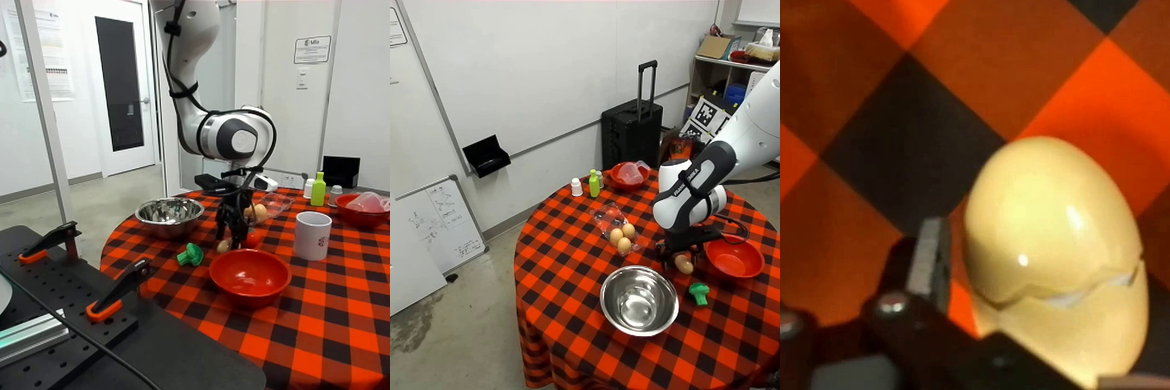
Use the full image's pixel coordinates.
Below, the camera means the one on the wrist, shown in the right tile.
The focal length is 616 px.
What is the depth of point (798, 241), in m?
0.181
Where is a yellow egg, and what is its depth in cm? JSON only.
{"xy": [1054, 221], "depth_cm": 13.9}
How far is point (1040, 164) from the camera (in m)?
0.143
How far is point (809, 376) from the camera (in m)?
0.097
